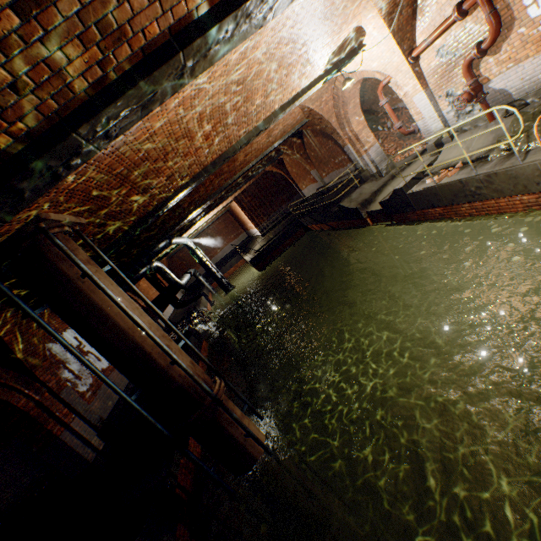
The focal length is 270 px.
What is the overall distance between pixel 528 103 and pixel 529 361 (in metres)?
6.61

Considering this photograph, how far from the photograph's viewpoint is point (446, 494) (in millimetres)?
6559

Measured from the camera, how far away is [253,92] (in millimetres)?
6066

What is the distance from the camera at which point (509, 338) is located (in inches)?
314

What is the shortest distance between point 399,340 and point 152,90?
38.8 feet

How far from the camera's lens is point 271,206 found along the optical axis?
74.6ft

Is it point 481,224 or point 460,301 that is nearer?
point 481,224

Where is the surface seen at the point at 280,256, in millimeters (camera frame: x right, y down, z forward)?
(735, -1055, 20453)

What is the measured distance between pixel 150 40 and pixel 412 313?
12452 millimetres

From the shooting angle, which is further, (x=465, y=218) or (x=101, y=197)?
(x=465, y=218)

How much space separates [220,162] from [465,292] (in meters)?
9.56

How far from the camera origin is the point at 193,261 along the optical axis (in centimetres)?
3173

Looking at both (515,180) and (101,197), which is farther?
(515,180)

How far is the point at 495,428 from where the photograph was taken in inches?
273

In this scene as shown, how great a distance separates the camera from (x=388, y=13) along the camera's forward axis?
22.8ft

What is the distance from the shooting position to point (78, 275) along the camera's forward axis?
4.56m

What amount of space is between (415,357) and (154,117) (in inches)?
429

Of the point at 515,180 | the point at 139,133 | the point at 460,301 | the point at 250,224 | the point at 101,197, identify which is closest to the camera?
the point at 139,133

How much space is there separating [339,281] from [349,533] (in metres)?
14.2

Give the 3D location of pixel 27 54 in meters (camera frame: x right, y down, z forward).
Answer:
(-1.70, -1.52, 1.90)

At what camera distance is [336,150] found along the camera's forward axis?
1473 cm

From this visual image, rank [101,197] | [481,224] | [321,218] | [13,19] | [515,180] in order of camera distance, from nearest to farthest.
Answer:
[13,19] → [101,197] → [515,180] → [481,224] → [321,218]

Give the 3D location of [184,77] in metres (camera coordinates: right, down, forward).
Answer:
(-0.93, -2.09, 2.92)
